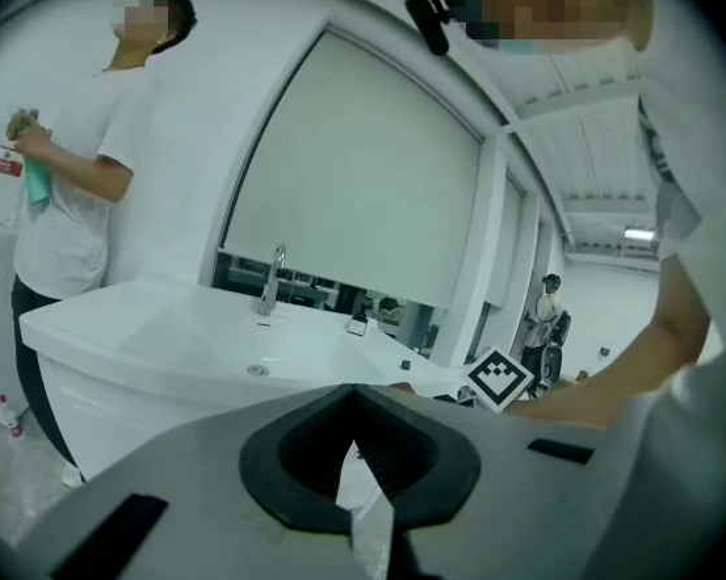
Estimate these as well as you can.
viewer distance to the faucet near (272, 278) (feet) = 1.9
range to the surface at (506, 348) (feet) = 6.3
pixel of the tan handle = Tan handle not visible.
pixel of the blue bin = Not visible.
